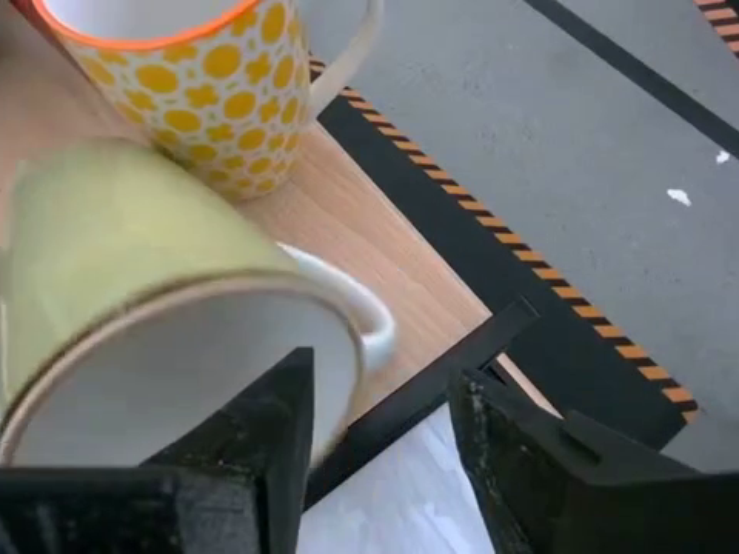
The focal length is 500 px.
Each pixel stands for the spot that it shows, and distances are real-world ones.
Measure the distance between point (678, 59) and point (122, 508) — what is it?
1.831 m

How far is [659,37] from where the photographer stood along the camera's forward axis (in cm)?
152.7

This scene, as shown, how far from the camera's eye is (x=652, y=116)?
1.424 meters

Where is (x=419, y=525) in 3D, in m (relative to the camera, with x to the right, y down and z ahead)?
(0.031, 0.158, 0.318)

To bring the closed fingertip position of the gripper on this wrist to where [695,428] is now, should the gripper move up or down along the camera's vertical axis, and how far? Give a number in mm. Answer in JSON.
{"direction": "down", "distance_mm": 305}

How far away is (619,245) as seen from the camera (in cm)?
127.7

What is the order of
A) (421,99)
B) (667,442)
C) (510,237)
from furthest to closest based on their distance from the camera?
1. (421,99)
2. (510,237)
3. (667,442)

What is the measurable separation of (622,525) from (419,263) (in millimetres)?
171

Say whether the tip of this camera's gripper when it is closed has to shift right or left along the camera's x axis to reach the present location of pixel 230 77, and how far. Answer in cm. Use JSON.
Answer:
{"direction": "left", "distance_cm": 4.5}

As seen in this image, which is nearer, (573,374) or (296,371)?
(296,371)

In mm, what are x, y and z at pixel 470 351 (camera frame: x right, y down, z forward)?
(35, 27, 182)

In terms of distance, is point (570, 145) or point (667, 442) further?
point (570, 145)

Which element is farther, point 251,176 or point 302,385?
point 251,176

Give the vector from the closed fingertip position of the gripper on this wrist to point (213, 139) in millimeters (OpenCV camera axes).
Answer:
(-58, -69, 67)

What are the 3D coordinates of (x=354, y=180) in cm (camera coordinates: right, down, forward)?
(-0.8, -4.5, 23.7)

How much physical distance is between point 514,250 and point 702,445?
0.570m

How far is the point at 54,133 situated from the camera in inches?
9.88

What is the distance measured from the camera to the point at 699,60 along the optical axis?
1495 mm

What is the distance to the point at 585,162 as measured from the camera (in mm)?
1370

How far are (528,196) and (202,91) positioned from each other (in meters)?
1.274

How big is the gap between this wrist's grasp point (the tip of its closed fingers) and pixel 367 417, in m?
0.080

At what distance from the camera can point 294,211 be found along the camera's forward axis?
0.231m

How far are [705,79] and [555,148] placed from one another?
49.3 centimetres

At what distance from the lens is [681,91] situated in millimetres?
1456

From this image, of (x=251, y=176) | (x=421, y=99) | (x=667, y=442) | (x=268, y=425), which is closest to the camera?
(x=268, y=425)

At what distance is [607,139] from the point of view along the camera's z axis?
139.7 cm
